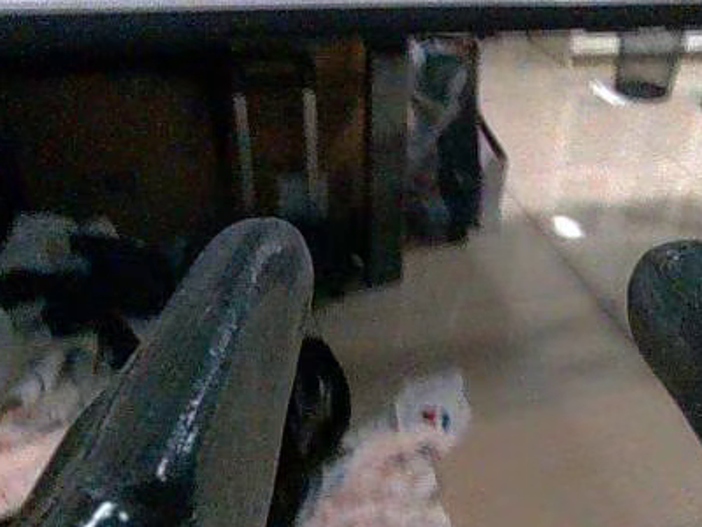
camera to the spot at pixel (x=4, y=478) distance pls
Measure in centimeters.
Approximately 76.3 cm.
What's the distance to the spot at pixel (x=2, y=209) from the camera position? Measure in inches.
Approximately 48.7 in.
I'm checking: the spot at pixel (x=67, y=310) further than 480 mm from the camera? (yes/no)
Yes.
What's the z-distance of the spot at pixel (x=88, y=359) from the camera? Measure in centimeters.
Approximately 88.5 cm.
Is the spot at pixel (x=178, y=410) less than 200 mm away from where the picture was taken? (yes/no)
Yes.
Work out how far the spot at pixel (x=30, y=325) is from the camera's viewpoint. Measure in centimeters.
Approximately 92.3 cm.
